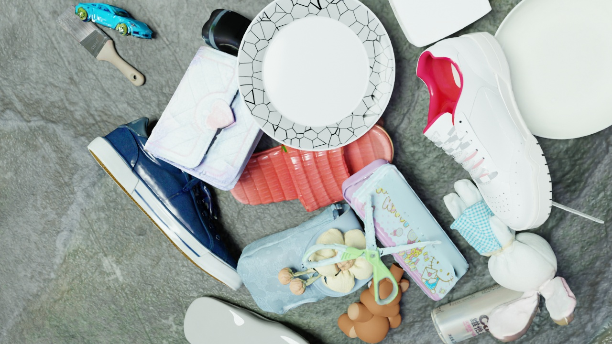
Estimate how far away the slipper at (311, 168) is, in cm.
59.3
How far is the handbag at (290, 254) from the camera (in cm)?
61.0
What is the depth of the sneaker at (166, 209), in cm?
64.2
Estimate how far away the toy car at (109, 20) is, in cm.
59.8
